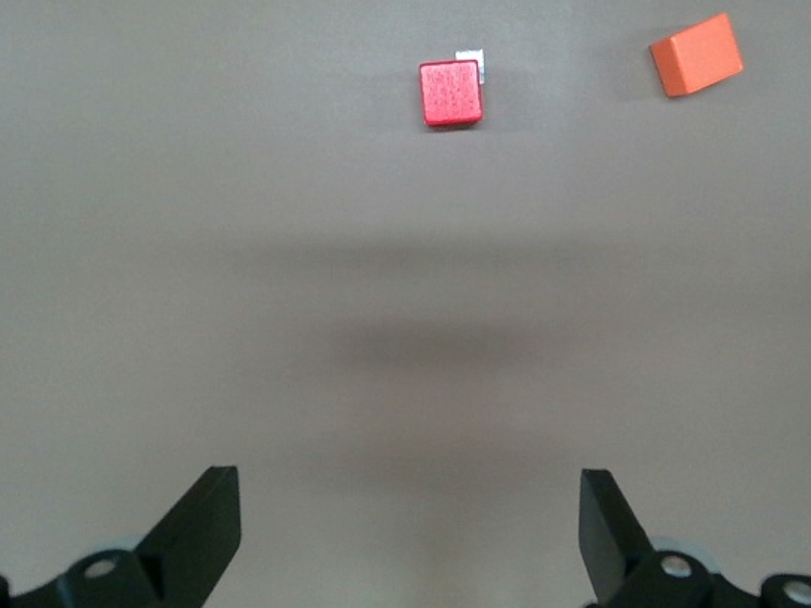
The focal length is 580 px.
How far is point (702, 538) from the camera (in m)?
0.633
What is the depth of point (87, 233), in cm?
55.1
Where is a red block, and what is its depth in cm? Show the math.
Position in the image: (451, 99)
Edges: (448, 62), (454, 123)
Span in the image = √((454 - 448)² + (123 - 62)²) = 61 px
Actual span ≈ 4.9 cm
Depth = focal length × actual span / span in the image = 580 × 4.9 / 61 = 46.6 cm
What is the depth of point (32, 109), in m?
0.524
